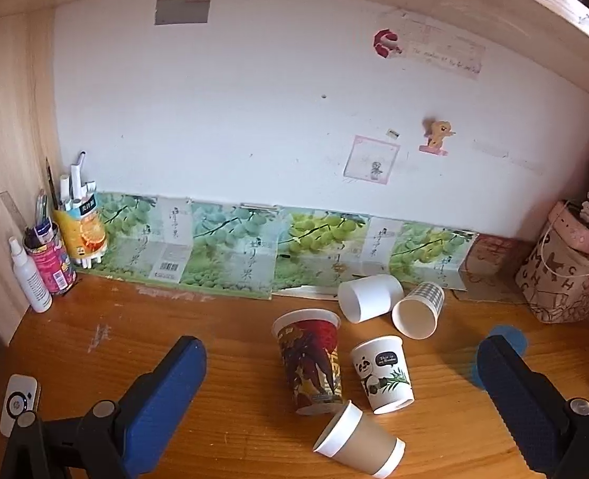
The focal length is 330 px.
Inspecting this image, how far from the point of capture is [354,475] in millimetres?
293

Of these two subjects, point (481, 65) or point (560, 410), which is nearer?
point (560, 410)

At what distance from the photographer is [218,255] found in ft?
1.871

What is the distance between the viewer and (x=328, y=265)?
1.909 feet

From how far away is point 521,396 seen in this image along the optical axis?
0.214 ft

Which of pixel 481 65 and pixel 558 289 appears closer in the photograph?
pixel 481 65

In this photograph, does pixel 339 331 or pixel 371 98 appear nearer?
pixel 371 98

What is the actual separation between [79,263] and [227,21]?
45.2cm

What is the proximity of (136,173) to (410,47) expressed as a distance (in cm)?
46.4

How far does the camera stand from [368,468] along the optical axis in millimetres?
269

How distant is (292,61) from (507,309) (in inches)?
23.05

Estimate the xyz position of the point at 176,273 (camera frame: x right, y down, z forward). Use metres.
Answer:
(-0.201, 0.055, 0.522)

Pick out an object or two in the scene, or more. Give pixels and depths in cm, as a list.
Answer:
- brown cup (359, 442): 27.7 cm

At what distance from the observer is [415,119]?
16.98 inches

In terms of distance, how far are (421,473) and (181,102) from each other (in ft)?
1.929

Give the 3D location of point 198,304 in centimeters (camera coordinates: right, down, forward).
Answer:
(-14.9, 9.8, 47.7)

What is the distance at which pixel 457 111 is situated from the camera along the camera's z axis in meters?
0.415

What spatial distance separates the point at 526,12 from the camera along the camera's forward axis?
9.48 inches
